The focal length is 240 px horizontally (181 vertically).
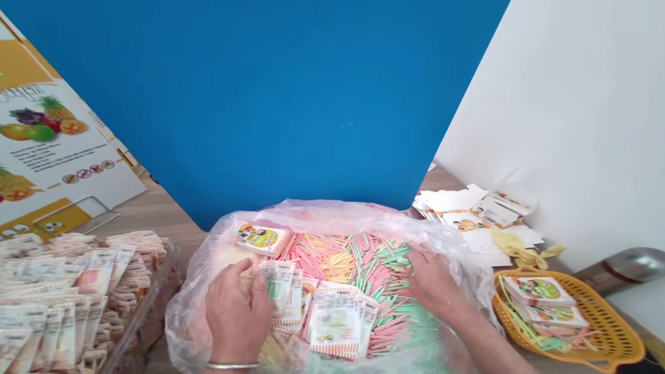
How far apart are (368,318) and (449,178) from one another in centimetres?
82.0

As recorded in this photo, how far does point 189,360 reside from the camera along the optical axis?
0.266 meters

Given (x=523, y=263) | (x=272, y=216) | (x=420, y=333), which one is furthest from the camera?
(x=523, y=263)

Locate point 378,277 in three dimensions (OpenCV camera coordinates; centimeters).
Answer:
(7.9, 20.4, 38.4)

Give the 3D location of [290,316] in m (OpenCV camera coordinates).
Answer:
(-0.059, 0.243, 0.308)

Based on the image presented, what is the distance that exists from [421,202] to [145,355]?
77.1cm

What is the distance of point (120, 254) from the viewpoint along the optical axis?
0.377 metres

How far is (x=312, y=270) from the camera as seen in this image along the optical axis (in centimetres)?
38.5

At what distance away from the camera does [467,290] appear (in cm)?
38.1

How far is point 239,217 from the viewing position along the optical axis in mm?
427

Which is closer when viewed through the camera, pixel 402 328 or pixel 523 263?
pixel 402 328

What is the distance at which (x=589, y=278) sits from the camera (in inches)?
17.11

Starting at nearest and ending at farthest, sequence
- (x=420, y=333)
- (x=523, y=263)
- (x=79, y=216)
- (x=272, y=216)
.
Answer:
(x=420, y=333) → (x=272, y=216) → (x=523, y=263) → (x=79, y=216)

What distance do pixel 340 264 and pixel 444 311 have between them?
18.0 cm

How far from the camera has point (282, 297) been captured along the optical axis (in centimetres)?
32.1

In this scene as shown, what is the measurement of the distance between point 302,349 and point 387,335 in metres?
0.121

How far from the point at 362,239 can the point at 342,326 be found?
0.662 ft

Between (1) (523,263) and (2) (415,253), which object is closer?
(2) (415,253)

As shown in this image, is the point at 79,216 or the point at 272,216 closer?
the point at 272,216

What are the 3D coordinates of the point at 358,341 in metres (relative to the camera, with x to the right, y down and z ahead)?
(0.035, 0.272, 0.283)

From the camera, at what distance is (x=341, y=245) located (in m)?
0.447

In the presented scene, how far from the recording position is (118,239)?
443 mm

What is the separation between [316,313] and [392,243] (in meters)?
0.209
